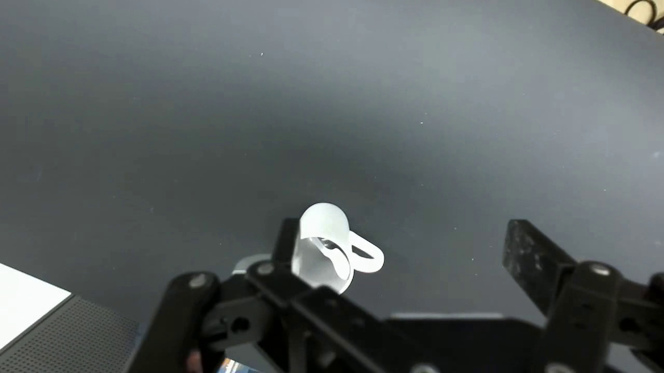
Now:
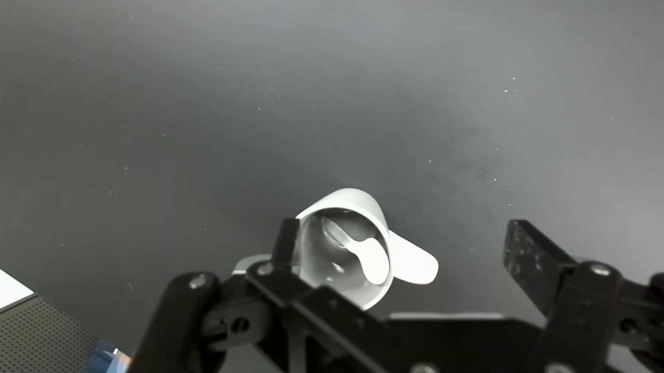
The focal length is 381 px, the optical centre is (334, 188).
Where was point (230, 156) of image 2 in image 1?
[230, 190]
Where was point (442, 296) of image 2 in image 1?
[396, 267]
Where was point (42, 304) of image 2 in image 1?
[81, 302]
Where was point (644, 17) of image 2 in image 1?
[512, 62]
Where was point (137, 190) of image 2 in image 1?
[163, 222]
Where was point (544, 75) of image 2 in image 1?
[448, 109]
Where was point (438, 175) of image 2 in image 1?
[382, 187]
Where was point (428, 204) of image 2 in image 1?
[378, 207]
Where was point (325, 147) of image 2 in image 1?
[299, 176]
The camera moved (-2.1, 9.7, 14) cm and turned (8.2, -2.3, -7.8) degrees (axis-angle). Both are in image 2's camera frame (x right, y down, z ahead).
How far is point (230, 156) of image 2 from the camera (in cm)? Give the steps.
Same point in image 1: (230, 190)
Lens distortion: small
Without the rotation = (230, 190) rotated by (-8.2, 2.3, 7.8) degrees = (242, 231)
Parallax in y = 231 - 156 = 75 px
Pixels from centre = 231 - 188 = 43 px
Depth = (focal length * move down - pixels from centre * move ahead) / parallax = (381 * 9.7 - 43 * 14) / 75 = (3695.7 - 602) / 75 = 3093.7 / 75 = 41.2 cm
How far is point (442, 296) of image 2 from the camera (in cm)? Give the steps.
Same point in image 1: (396, 267)
Lens distortion: small
Without the rotation = (396, 267) rotated by (-8.2, 2.3, 7.8) degrees = (399, 336)
Parallax in x = 399 - 442 = -43 px
Pixels from centre = 399 - 334 = 65 px
Depth = (focal length * move right - pixels from centre * move ahead) / parallax = (381 * (-2.1) - 65 * 14) / (-43) = (-800.1 - 910) / (-43) = -1710.1 / (-43) = 39.8 cm
